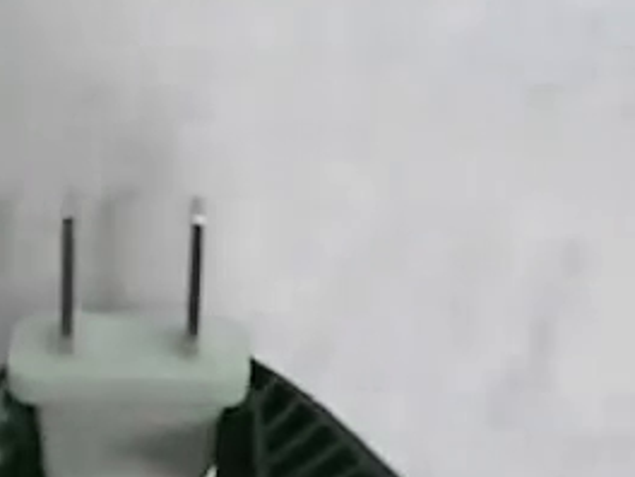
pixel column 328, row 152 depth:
0.150 m
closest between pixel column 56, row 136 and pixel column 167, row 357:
Pixel column 167, row 357
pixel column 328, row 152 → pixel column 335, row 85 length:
0.010 m
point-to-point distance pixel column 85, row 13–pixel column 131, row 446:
0.055 m
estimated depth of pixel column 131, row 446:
0.123 m
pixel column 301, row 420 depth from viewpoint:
0.119 m
